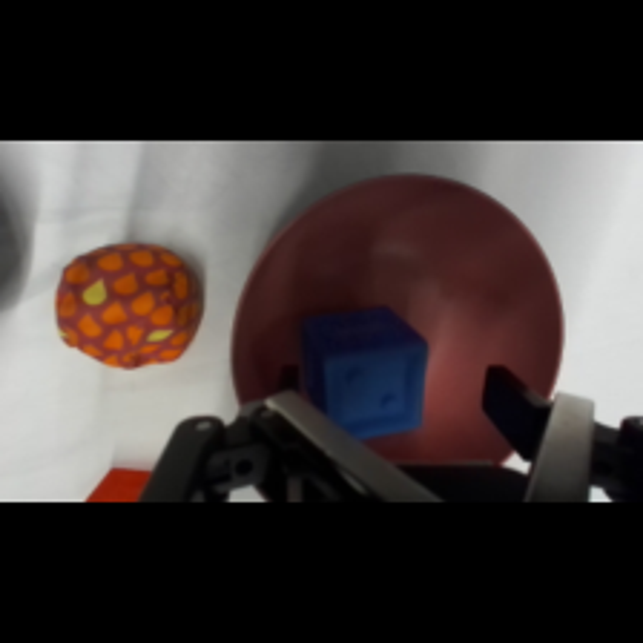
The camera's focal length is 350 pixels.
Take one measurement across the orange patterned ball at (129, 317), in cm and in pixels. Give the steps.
Actual span ≈ 6.4 cm
Edges: (129, 245), (129, 368)
Span in pixels = 368 - 245 = 123 px
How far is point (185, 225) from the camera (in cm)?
20.8
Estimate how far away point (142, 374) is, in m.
0.219
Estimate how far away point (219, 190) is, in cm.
20.7
